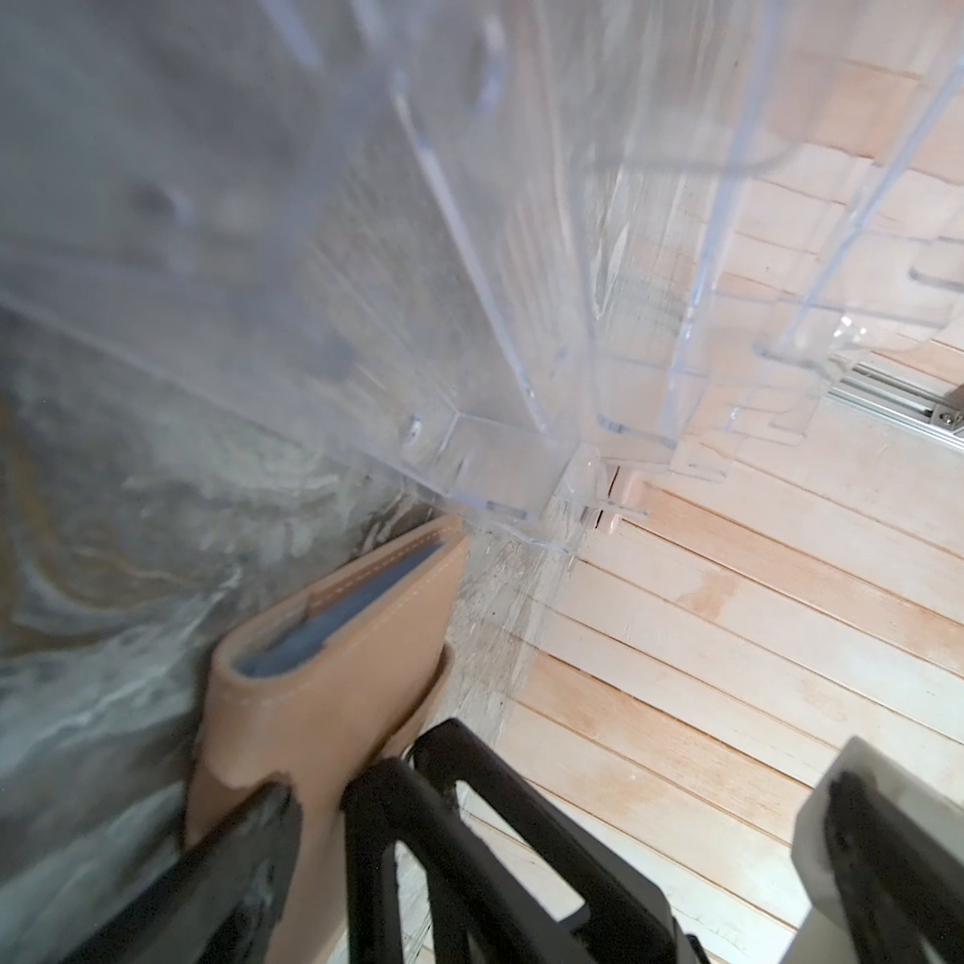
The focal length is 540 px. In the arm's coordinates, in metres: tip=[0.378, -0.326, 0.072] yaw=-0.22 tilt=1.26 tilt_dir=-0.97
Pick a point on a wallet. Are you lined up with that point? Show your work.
Wallet: pixel (328, 677)
Going straight down, the gripper lands at: (334, 684)
Offset right in the image ≈ 0.001 m
Offset up in the image ≈ 0.004 m
Image right, in the arm's axes = (cos(yaw), sin(yaw)) = (cos(-0.22), sin(-0.22)) = (0.976, -0.218)
Image up, in the arm's axes = (-sin(yaw), cos(yaw)) = (0.218, 0.976)
Move = offset right × image right + offset up × image up = 0.001 × (0.976, -0.218) + 0.004 × (0.218, 0.976) = (0.002, 0.004) m
New position = tip + move = (0.378, -0.326) + (0.002, 0.004) = (0.380, -0.322) m
Distance to move = √(0.002² + 0.004²) = 0.004 m
Lined up (within 0.02 m)? 0.004 < 0.02, so yes
